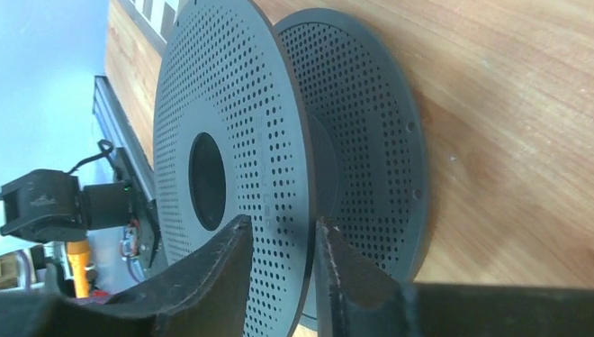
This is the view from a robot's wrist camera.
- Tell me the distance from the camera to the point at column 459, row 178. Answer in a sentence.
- From where the picture was taken, the point at column 459, row 178 is about 167 millimeters away.
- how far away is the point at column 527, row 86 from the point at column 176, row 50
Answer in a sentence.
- Taking depth into account, the point at column 176, row 50 and the point at column 527, row 86 are 178 millimeters apart.
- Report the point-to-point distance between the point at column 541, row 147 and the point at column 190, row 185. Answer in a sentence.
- The straight-line distance between the point at column 541, row 147 and the point at column 190, row 185 is 176 millimeters.
